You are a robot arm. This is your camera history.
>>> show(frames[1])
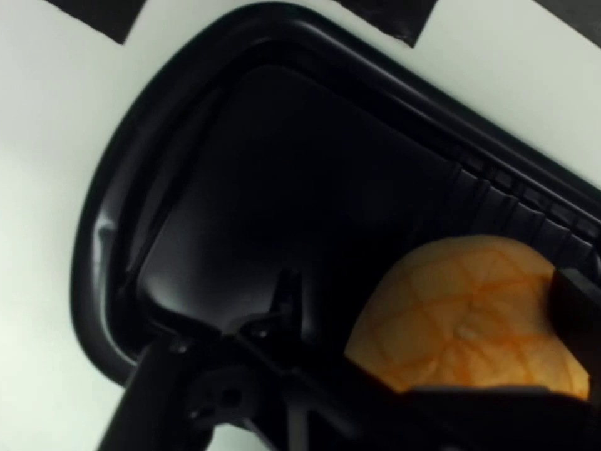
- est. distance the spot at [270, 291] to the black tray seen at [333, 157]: 6.5cm
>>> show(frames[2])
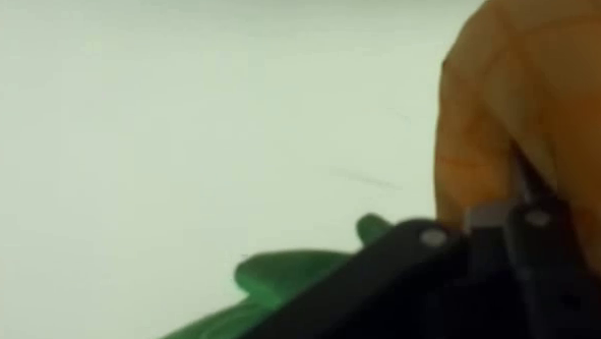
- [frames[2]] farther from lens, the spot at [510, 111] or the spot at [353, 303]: the spot at [510, 111]
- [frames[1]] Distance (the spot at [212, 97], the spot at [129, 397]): 11.4cm
